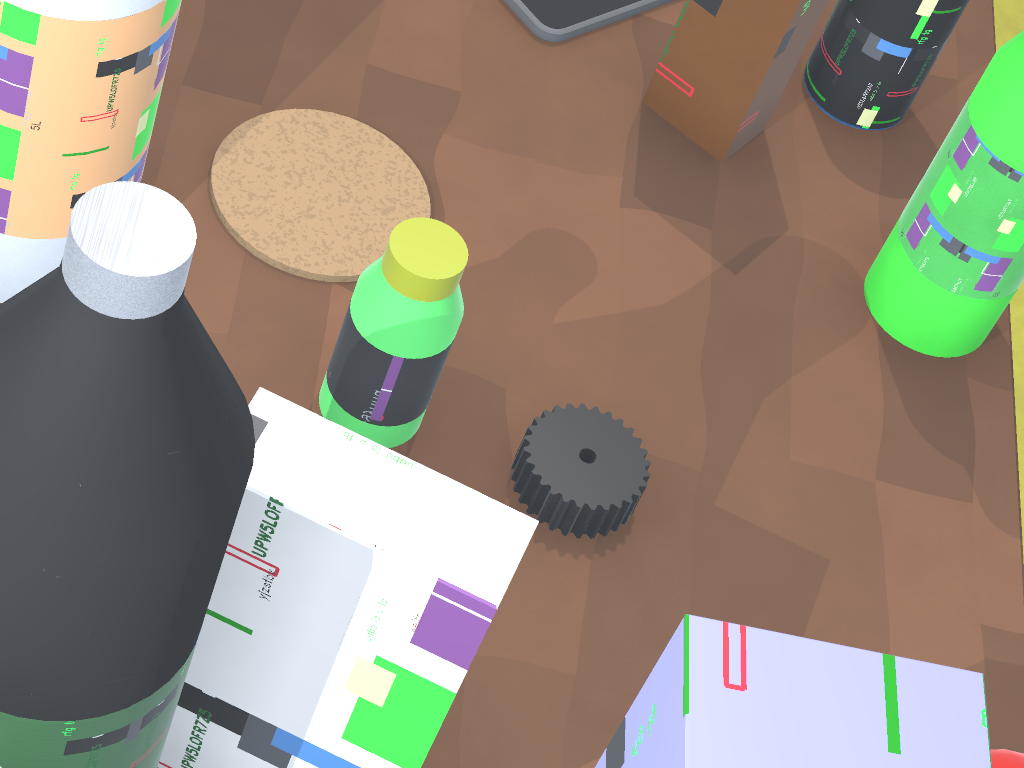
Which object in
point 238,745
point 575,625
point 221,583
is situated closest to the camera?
point 221,583

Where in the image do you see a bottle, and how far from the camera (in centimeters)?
(110, 486), 60.3 centimeters

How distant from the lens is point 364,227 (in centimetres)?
102.3

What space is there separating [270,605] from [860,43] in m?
0.486

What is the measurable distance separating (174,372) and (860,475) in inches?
18.78

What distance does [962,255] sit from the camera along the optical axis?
1025 millimetres

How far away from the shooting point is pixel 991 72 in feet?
3.226

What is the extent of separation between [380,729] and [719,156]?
42.0 cm

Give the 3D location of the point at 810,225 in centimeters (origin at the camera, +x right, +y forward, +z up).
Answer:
(13.5, 110.3, 7.2)

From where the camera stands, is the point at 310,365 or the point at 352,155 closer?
the point at 310,365

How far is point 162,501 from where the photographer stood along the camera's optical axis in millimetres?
612

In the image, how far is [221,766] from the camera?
82.5cm

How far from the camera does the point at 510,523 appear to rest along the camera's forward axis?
2.403 feet

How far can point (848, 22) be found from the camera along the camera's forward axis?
1115mm

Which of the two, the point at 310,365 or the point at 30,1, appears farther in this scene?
the point at 310,365

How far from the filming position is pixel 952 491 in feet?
3.364

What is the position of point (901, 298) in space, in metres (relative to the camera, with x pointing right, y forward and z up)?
(0.169, 1.059, 0.037)

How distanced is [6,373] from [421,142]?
48.7 cm
